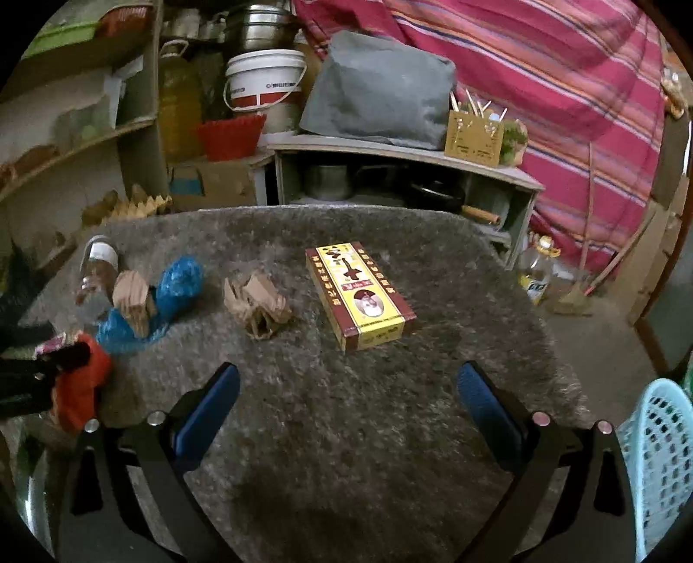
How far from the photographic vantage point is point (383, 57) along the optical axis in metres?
0.539

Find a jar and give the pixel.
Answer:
(98, 269)

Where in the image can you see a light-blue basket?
(658,454)

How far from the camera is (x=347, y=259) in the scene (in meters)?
0.258

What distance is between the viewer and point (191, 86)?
624mm

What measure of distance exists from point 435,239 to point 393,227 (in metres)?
0.059

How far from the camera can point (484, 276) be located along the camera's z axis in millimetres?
271

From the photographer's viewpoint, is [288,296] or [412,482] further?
[288,296]

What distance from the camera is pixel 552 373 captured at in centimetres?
16.7

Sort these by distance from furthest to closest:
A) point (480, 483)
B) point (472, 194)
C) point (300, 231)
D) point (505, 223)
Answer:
1. point (472, 194)
2. point (505, 223)
3. point (300, 231)
4. point (480, 483)

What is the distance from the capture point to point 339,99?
0.685 metres

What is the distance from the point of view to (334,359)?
191 mm

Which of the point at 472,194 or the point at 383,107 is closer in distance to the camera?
the point at 383,107

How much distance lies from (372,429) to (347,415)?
18mm

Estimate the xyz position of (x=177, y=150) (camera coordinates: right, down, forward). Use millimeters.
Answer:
(-568, -449, 677)

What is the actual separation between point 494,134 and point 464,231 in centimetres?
42.7

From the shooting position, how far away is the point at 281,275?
269 millimetres

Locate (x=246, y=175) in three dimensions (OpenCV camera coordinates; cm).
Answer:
(-25.4, -27.5, 59.7)

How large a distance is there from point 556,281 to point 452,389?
1322 millimetres
